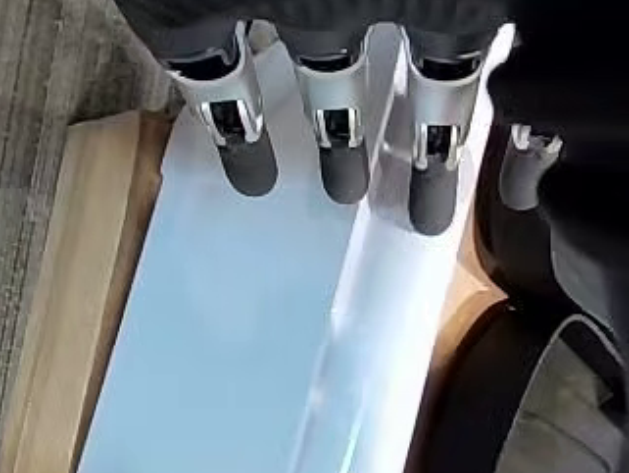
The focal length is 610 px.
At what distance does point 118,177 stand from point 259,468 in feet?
1.085

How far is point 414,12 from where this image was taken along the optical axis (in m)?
0.088

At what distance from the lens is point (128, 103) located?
0.694 metres

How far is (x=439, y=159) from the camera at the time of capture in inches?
6.37

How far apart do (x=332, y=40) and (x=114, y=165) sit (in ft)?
1.395

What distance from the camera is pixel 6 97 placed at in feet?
2.081

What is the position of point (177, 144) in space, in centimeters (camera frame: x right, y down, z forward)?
(-9.5, -6.3, 45.9)

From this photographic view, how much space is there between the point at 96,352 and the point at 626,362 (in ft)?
1.491

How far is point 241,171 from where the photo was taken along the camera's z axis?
0.164 m

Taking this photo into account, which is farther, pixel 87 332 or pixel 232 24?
pixel 87 332

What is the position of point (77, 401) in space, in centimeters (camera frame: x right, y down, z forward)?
(-17.8, 12.5, 47.1)

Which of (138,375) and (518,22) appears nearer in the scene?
(518,22)

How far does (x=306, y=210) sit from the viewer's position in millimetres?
256

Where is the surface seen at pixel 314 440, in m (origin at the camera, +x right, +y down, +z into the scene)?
(0.000, 0.064, 0.187)

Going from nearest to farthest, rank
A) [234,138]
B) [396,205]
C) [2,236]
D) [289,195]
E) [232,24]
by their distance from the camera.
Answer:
[232,24], [234,138], [396,205], [289,195], [2,236]

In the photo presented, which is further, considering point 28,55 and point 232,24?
point 28,55

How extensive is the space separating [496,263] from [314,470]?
0.509 ft

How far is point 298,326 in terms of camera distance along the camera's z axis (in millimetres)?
238

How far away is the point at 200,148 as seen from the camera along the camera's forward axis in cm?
40.8

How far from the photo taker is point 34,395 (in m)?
0.542

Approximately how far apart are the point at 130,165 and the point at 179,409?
0.757 ft

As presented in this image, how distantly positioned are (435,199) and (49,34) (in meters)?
0.589

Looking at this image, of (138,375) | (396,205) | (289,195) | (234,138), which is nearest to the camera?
(234,138)
